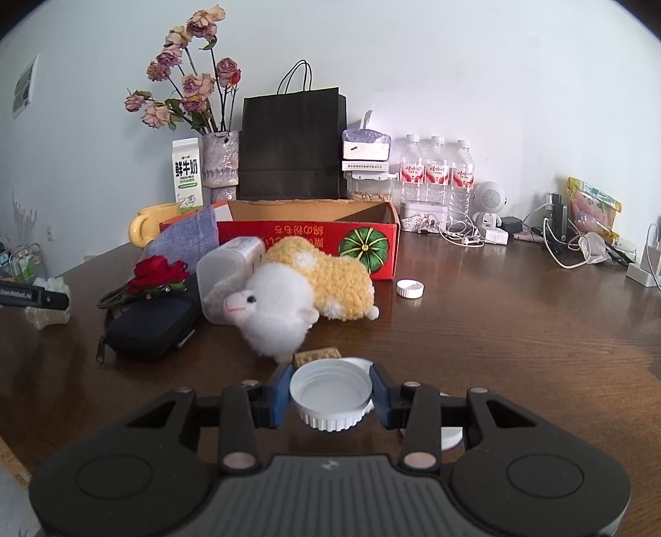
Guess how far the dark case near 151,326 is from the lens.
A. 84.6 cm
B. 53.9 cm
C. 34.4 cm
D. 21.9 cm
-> D
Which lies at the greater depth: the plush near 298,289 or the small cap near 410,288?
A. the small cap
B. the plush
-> A
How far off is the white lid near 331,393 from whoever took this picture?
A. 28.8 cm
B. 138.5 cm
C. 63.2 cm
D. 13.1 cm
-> D
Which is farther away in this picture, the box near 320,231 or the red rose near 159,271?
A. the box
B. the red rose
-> A
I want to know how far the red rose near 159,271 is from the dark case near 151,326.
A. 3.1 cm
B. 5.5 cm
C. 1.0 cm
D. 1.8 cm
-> B
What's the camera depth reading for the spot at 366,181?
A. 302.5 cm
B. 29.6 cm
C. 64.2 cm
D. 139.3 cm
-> C
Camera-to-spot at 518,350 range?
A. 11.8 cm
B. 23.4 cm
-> B
